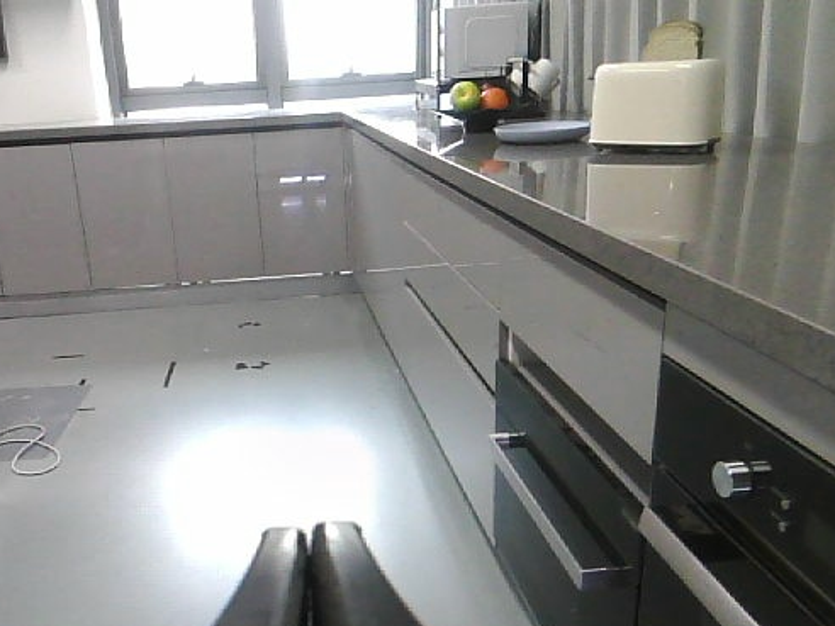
Would you mind estimating how wide the white toaster at 652,106 is (meters)? 0.15
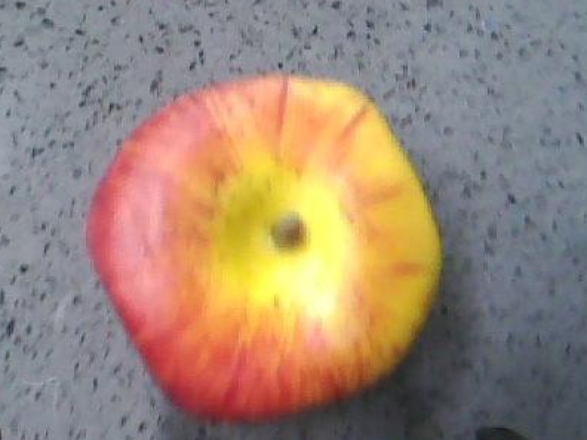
Would you mind estimating how wide the apple at 264,243 is (meters)? 0.06
